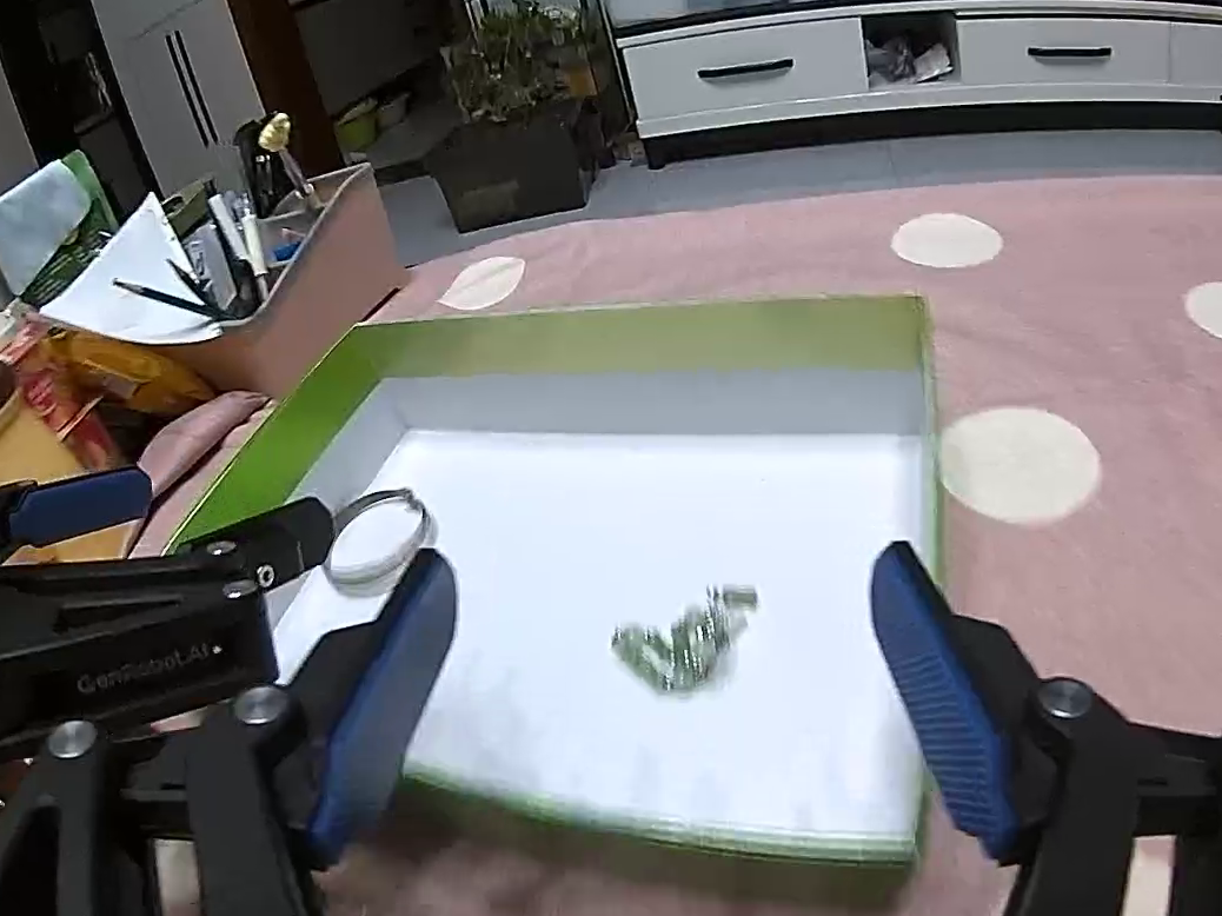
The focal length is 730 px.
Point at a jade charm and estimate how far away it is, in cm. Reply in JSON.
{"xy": [681, 659], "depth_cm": 23.9}
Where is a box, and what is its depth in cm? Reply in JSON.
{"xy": [616, 462], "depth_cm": 33.2}
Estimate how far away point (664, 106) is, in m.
1.778
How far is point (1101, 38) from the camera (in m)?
1.442
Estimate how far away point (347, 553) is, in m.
0.315
